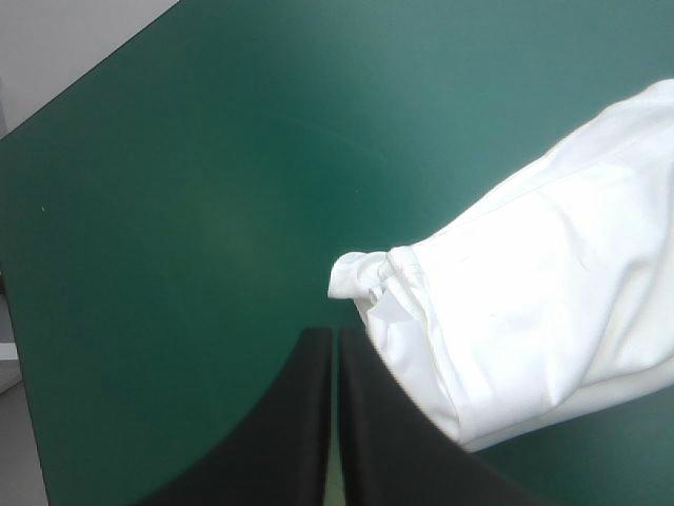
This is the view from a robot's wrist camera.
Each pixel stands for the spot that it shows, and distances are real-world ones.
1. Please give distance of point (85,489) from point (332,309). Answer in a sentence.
I get 282 millimetres.
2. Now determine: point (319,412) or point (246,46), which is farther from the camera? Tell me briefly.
point (246,46)
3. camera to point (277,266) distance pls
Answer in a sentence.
Point (277,266) sits about 443 millimetres away.
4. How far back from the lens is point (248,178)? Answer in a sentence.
I'd estimate 473 millimetres.
